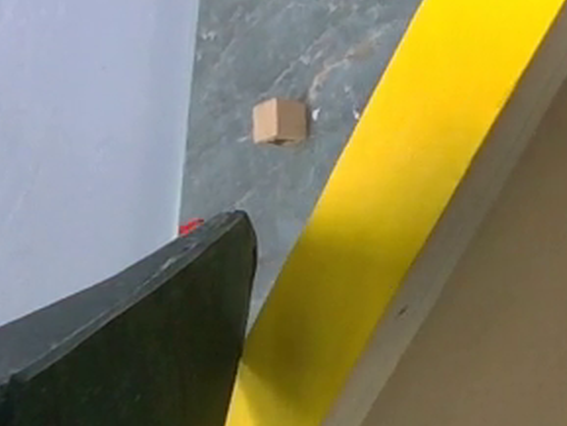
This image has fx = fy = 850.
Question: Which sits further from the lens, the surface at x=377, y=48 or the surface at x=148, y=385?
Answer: surface at x=377, y=48

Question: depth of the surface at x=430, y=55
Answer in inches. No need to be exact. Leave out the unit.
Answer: 5

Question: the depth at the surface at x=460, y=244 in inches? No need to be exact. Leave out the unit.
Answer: 5

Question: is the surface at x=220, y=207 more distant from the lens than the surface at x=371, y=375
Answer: yes

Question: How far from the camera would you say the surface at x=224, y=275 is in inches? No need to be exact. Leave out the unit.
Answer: 5

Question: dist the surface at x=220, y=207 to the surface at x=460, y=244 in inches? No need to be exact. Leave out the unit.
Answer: 25

